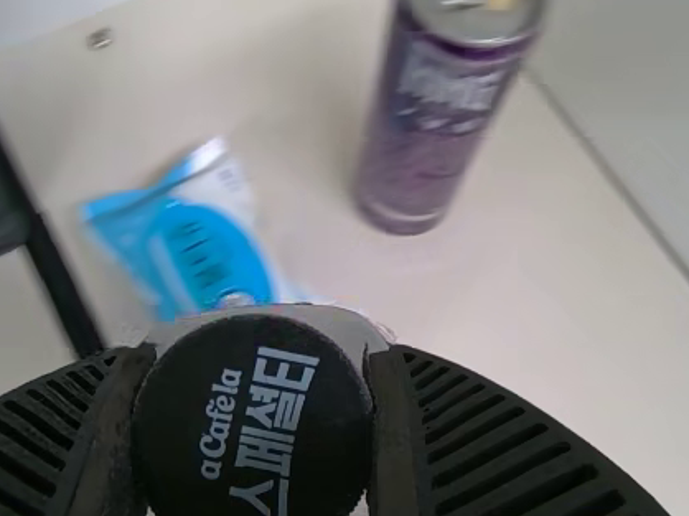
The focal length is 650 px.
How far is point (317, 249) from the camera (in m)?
0.36
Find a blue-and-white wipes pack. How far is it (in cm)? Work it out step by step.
Position in the image: (180, 231)
Edges: (134, 282), (252, 223)
Apparent size = sqrt((252 - 134)^2 + (282 - 223)^2) = 132 px
Actual size: about 6.2 cm
Depth = focal length * actual size / apparent size = 650 * 6.2 / 132 = 30.5 cm
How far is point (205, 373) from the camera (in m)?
0.10
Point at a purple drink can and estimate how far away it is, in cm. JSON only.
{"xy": [468, 7], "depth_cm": 23.0}
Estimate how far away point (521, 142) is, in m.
0.39
